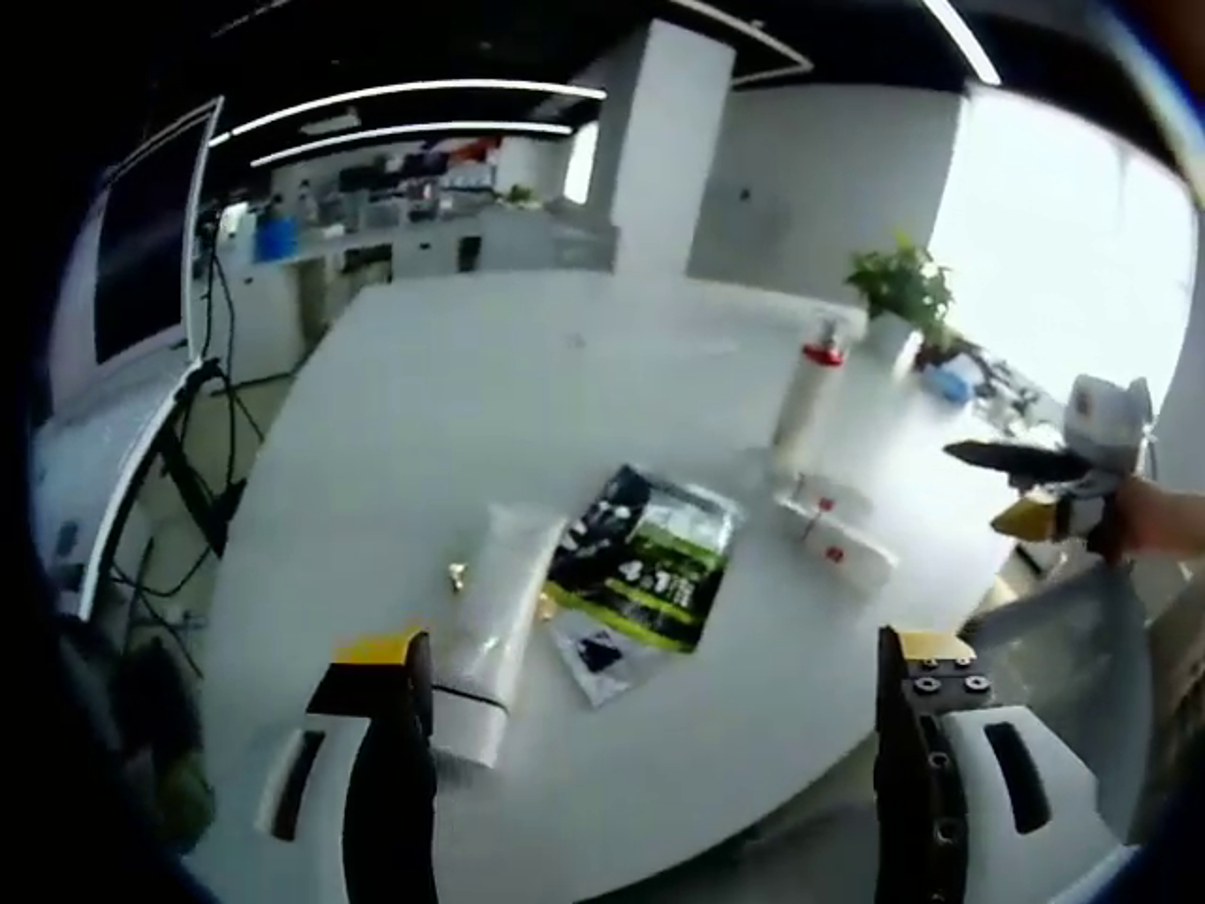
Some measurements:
From the lens, the potted plant is about 0.819 m away.
From the image, the width of the dark green sachet near column 650, row 556 is estimated at 0.115 m.
Of the larger white tube and the dark green sachet near column 650, row 556, the one in front from the camera's view is the larger white tube.
From the lens, the small dark sachet near column 599, row 654 is about 0.215 m away.
